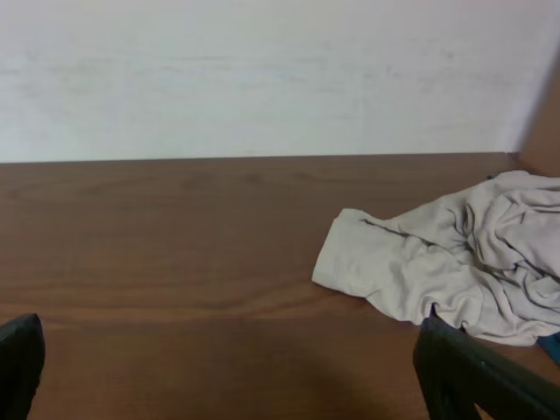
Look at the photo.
gripper advance needed to reach the grey cloth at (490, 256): 0.219 meters
required lateral move for the grey cloth: right
